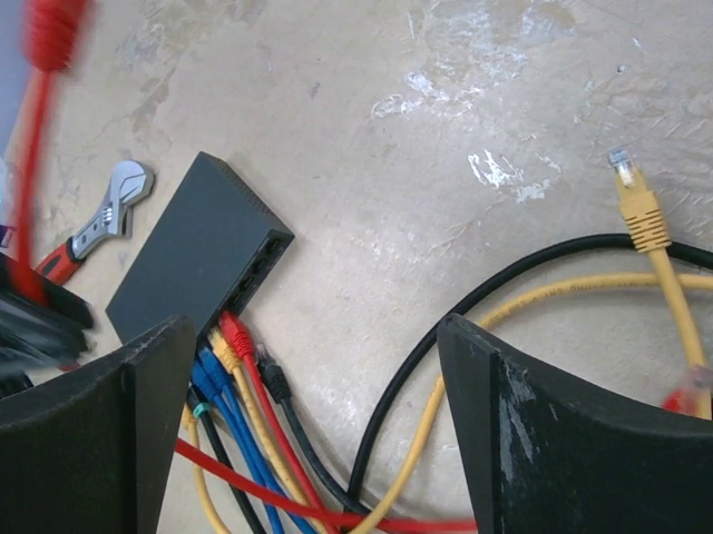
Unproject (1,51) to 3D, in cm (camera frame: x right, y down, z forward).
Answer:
(-45.1, -27.4, 57.9)

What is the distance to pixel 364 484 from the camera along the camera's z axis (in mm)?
267

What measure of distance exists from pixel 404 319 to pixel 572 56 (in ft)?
0.515

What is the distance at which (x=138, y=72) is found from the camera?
1.479ft

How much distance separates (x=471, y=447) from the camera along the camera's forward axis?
0.121 m

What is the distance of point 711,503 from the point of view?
0.054 metres

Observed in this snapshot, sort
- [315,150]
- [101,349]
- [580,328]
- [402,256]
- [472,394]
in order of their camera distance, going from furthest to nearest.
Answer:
[101,349]
[315,150]
[402,256]
[580,328]
[472,394]

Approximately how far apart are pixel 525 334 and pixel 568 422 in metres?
0.168

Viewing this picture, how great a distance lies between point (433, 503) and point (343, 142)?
0.215 metres

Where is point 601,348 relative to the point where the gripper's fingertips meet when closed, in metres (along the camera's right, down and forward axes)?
(0.120, 0.008, 0.073)

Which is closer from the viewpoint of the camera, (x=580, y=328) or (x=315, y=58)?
(x=580, y=328)

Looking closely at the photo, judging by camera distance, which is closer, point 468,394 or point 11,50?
point 468,394

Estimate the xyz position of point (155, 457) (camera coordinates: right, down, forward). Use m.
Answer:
(-0.048, 0.045, 0.110)

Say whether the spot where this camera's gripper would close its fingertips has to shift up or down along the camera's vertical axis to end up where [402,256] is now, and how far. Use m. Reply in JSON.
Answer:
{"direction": "up", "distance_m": 0.034}

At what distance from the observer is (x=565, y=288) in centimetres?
22.4

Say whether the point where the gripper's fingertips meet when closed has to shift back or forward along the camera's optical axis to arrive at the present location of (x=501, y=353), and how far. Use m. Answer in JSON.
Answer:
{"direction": "back", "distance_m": 0.037}

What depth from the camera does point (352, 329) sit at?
0.287m

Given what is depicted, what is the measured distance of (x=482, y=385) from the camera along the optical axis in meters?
0.114

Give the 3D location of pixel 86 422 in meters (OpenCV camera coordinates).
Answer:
(-0.045, 0.026, 0.076)

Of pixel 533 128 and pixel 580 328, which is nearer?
pixel 580 328

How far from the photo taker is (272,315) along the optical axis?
1.051 feet

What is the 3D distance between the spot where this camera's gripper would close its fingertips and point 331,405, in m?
0.150

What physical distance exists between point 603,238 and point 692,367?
0.205ft

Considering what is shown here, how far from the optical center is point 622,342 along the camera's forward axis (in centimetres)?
21.7

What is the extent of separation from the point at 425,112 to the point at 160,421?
0.750 feet

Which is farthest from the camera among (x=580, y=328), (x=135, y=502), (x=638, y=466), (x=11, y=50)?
(x=11, y=50)

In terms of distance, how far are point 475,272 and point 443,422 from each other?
0.079m
